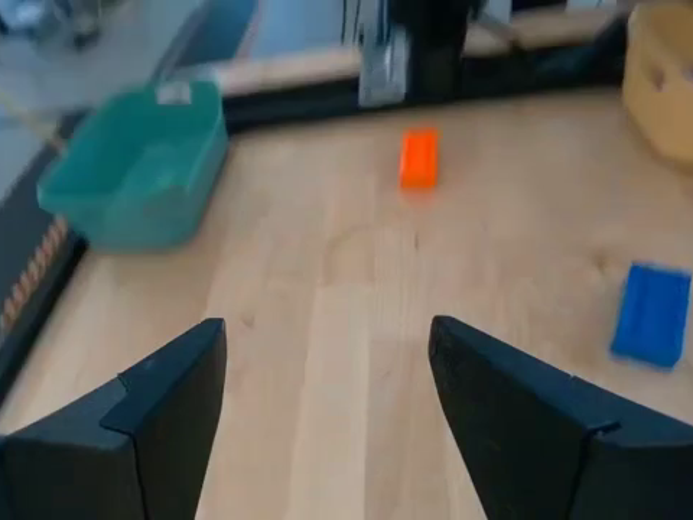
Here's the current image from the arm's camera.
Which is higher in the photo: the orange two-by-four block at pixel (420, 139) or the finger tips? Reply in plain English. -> In the photo, the orange two-by-four block at pixel (420, 139) appears higher than the finger tips.
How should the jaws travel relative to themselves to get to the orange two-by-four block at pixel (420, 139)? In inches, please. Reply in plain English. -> 4.6 inches right, 0.6 inches up and 14.2 inches forward in the gripper frame.
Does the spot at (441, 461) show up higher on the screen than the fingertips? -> No.
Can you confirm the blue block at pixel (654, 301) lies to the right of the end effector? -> Yes
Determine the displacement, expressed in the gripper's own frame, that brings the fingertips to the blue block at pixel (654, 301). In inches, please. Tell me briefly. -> Move 8.5 inches right, 2.4 inches down and 6.4 inches forward.
